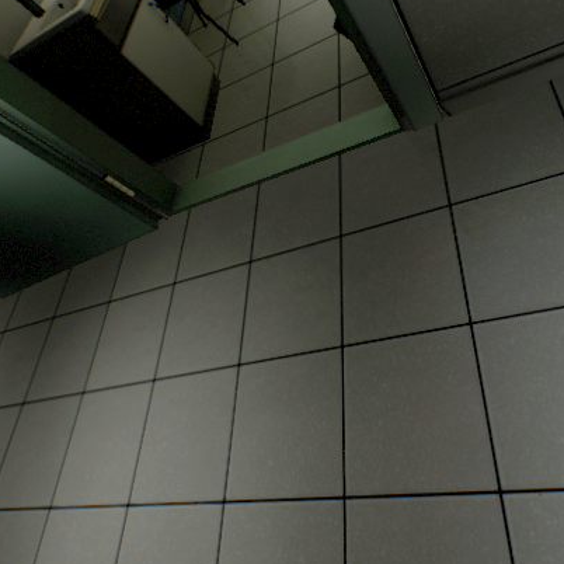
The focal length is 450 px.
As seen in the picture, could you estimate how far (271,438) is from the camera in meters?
1.81

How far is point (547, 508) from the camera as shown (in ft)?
3.98

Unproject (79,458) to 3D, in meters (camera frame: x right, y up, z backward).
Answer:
(-0.92, -0.80, -2.39)

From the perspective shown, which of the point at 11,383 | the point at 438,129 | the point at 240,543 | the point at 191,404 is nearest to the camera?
the point at 240,543

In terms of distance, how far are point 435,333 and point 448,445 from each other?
1.18 feet

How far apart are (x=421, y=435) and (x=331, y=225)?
971 millimetres

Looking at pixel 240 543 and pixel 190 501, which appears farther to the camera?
pixel 190 501

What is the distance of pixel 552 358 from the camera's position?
132 centimetres

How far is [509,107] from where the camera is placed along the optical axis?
67.7 inches

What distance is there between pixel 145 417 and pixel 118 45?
1864 millimetres

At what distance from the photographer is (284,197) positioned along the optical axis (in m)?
2.30

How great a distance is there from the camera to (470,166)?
1729mm

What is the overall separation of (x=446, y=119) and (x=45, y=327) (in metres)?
2.66

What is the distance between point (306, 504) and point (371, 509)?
0.24m

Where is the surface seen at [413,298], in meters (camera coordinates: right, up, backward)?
(0.50, -0.05, -1.67)

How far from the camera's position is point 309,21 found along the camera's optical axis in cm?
286

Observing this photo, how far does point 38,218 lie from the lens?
266cm

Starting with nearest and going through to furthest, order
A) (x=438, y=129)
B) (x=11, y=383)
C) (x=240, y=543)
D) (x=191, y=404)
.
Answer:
(x=240, y=543) < (x=438, y=129) < (x=191, y=404) < (x=11, y=383)

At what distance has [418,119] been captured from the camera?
190 cm

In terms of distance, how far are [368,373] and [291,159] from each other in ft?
4.04

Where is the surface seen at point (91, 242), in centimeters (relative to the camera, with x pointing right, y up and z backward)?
(-112, 27, -288)

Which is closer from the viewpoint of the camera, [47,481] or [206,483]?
[206,483]
